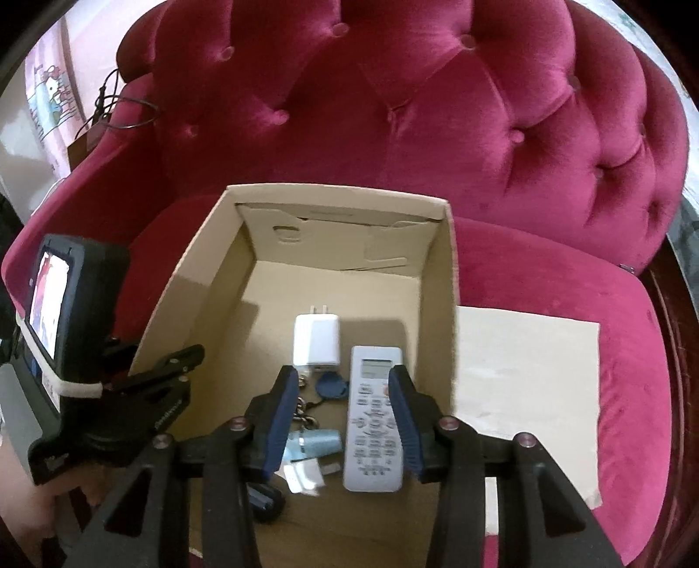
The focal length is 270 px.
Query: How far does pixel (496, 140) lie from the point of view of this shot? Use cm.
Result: 28.5 cm.
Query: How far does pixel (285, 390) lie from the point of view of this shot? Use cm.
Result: 9.9 cm.
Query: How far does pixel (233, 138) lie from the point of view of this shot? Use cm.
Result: 36.7 cm.
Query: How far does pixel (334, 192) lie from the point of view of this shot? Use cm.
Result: 22.7 cm.
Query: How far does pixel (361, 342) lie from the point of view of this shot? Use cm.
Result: 27.1 cm.
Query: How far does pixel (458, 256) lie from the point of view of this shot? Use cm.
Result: 32.8 cm.
